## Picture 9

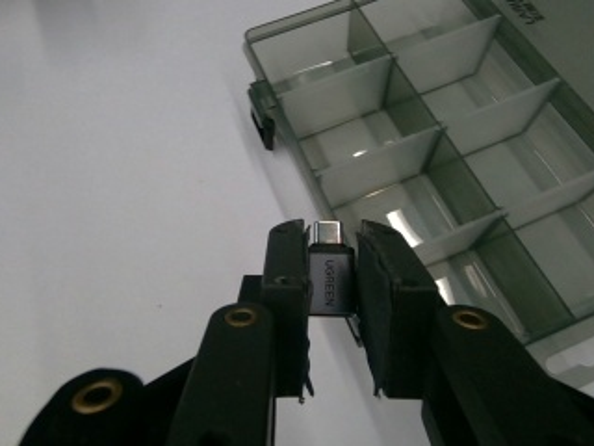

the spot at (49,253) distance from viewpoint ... 8.7 inches
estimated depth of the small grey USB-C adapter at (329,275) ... 3.6 inches
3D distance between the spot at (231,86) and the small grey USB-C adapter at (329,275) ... 7.9 inches
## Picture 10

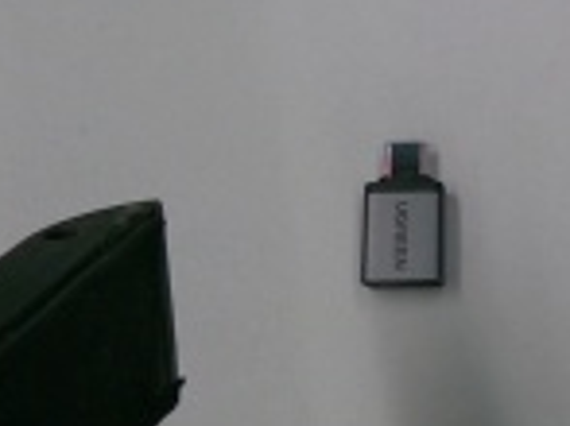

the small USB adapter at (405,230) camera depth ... 5.9 inches
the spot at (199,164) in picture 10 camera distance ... 6.7 inches
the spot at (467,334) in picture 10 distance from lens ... 5.8 inches
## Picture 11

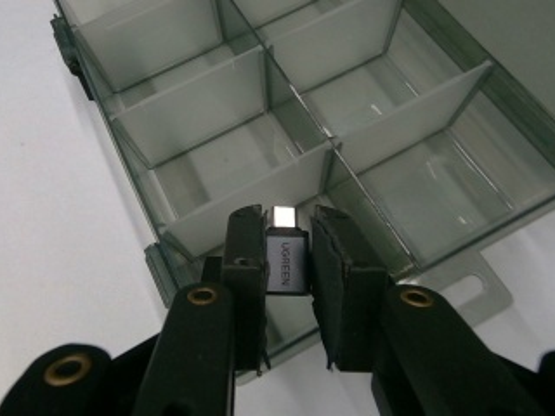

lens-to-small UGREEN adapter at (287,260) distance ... 3.6 inches
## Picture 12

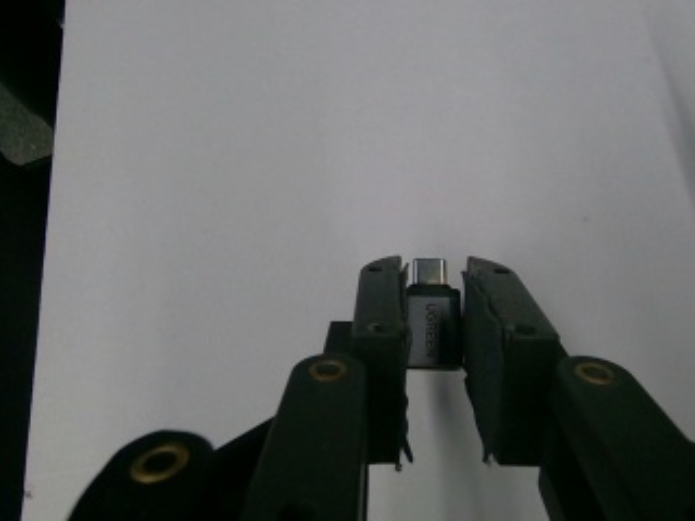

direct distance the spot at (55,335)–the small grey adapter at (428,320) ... 5.0 inches
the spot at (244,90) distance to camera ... 6.6 inches
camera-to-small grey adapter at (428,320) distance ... 3.5 inches
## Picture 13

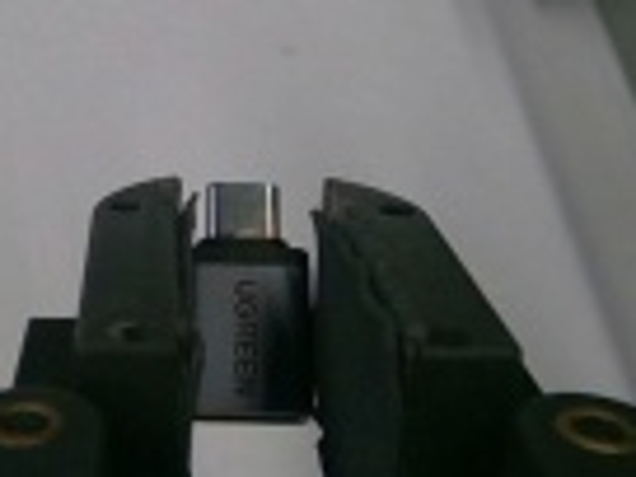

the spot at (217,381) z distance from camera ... 3.6 inches
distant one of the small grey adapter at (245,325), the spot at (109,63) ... the spot at (109,63)
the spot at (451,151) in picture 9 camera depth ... 7.2 inches
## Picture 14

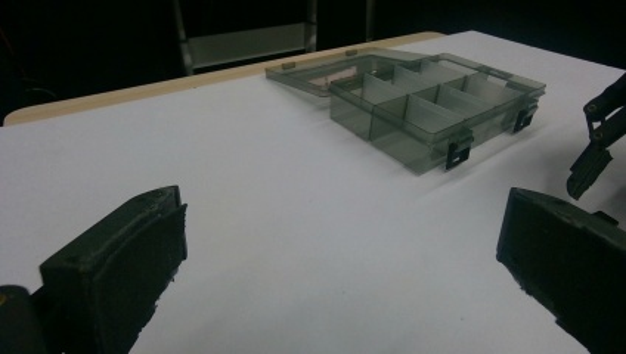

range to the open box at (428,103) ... 11.7 inches
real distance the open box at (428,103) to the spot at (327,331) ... 8.7 inches
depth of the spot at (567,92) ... 17.1 inches
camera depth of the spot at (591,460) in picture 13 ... 2.6 inches
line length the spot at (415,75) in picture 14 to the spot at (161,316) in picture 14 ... 13.0 inches
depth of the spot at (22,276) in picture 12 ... 7.7 inches
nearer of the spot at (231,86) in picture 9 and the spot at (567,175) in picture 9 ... the spot at (567,175) in picture 9
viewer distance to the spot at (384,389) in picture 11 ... 2.7 inches
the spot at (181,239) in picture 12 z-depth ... 6.2 inches
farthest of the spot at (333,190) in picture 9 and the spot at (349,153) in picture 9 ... the spot at (349,153) in picture 9
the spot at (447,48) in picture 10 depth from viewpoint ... 6.4 inches
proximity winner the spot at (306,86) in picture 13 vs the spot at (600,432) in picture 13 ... the spot at (600,432) in picture 13
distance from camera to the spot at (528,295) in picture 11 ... 5.9 inches
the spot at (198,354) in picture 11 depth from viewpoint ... 2.1 inches
